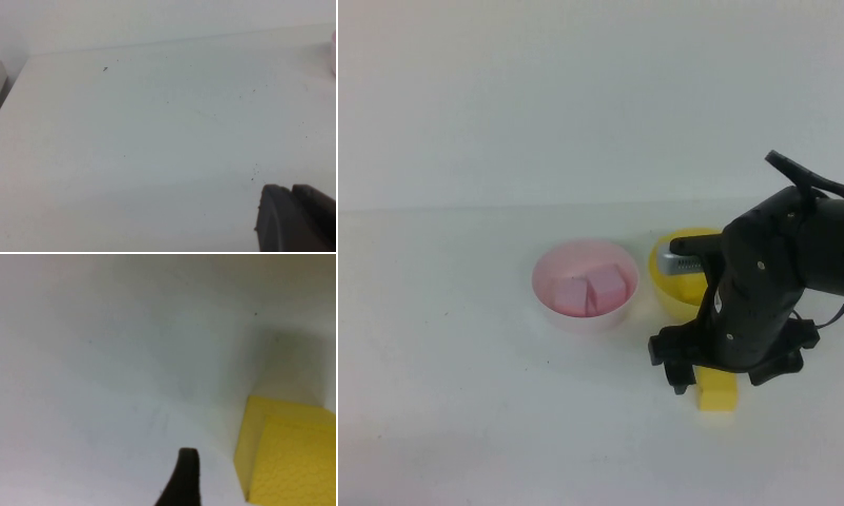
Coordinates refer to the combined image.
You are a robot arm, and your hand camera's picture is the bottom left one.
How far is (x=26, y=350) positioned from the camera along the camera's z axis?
0.520 feet

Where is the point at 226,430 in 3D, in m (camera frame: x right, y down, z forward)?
(0.032, 0.024, 0.161)

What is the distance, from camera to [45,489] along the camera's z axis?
0.171 metres

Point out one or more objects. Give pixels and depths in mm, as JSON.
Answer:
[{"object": "cube", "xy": [291, 455], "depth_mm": 122}]

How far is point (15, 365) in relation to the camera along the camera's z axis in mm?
160

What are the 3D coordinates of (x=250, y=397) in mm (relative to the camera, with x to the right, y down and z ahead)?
(43, 7, 156)

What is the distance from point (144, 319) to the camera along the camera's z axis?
153 mm

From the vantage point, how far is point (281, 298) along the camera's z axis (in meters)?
0.148

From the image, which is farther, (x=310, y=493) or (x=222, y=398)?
(x=222, y=398)

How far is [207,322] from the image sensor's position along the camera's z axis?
15.2cm

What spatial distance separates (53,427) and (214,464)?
0.085m

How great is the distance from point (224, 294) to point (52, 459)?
0.121 metres

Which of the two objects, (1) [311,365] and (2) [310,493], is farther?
(1) [311,365]

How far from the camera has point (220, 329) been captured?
0.152 metres

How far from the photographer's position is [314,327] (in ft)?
0.492

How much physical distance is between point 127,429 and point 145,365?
1.35 inches

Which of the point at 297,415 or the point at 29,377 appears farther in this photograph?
the point at 29,377

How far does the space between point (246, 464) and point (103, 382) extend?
0.078 metres
